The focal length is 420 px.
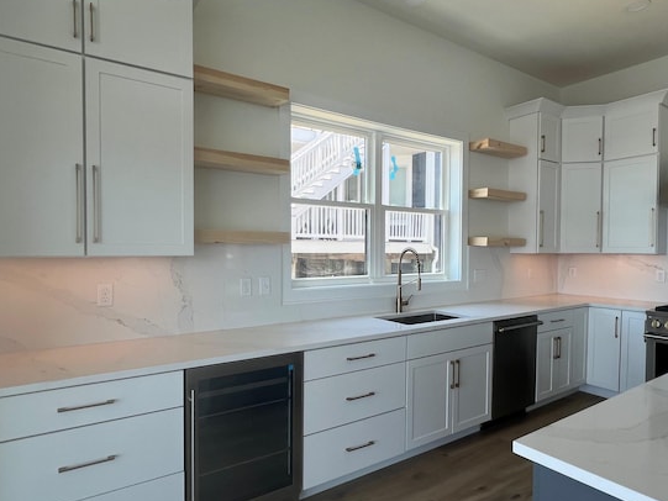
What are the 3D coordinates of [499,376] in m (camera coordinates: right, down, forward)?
(1.22, 0.94, 3.11)

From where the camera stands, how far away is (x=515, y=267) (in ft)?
13.6

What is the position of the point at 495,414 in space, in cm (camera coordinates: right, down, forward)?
(119, 121, 310)

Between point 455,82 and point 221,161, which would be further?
point 455,82

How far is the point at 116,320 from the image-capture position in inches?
85.0

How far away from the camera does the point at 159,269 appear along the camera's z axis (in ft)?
7.45

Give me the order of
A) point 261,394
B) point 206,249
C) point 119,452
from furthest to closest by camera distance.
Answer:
point 206,249
point 261,394
point 119,452

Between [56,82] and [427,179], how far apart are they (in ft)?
9.00

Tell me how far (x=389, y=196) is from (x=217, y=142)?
1460 mm

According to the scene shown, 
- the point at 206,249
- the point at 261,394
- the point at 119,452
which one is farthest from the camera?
the point at 206,249

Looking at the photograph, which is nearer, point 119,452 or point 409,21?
point 119,452

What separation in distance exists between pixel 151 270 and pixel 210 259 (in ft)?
1.06

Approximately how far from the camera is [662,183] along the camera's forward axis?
367cm

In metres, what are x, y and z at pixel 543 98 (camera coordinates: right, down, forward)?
(1.99, -1.44, 4.04)

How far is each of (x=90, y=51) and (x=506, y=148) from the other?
3.17m

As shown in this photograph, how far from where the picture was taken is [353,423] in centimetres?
233

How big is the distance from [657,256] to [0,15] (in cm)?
488

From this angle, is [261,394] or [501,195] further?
[501,195]

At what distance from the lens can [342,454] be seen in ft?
7.53

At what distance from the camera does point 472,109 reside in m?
3.75

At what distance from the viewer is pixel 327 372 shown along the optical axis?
7.26ft

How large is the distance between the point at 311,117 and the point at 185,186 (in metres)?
1.21

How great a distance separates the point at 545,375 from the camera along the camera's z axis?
347cm
